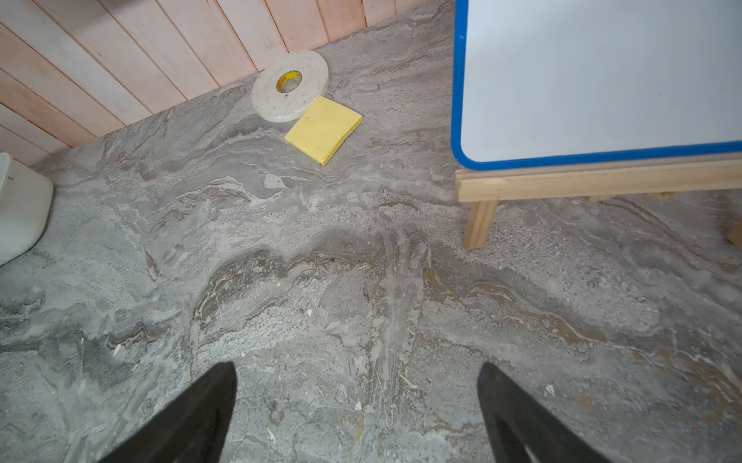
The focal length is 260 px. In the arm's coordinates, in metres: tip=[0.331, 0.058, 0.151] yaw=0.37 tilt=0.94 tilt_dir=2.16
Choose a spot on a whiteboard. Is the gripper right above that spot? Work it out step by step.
Whiteboard: at (601, 80)
Spot straight below the gripper: (404, 368)
Error right in the picture ≈ 0.125 m
Error up in the picture ≈ 0.128 m
Picture right, in the arm's axes = (cos(yaw), sin(yaw)) = (cos(0.37), sin(0.37)) = (0.932, 0.362)
Picture up, in the arm's axes = (-sin(yaw), cos(yaw)) = (-0.362, 0.932)
Move = error right × picture right + error up × picture up = 0.125 × (0.932, 0.362) + 0.128 × (-0.362, 0.932) = (0.070, 0.165) m
Target = tip + move = (0.331, 0.058) + (0.070, 0.165) = (0.401, 0.223) m
Distance to move = √(0.070² + 0.165²) = 0.179 m
Lined up (within 0.02 m)? 0.179 ≥ 0.02, so no
